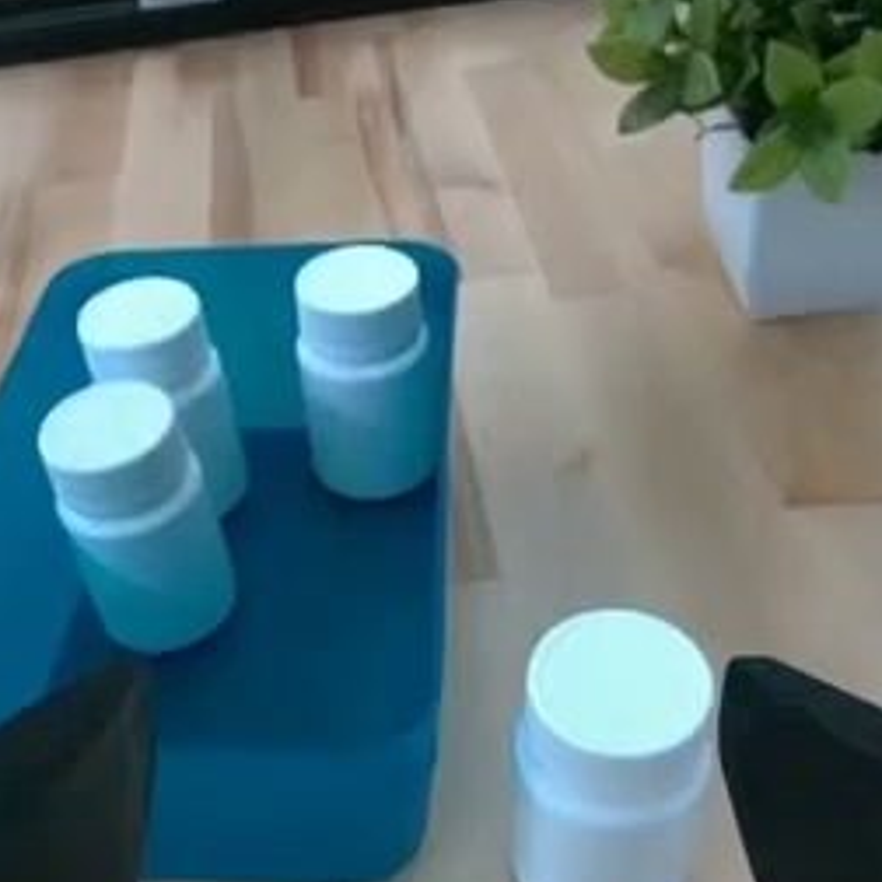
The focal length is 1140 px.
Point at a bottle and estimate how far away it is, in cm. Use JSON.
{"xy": [124, 467], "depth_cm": 28.1}
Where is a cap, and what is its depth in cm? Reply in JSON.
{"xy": [355, 281], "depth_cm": 32.7}
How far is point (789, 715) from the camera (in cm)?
9.3
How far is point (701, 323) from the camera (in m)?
0.415
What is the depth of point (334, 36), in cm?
63.5
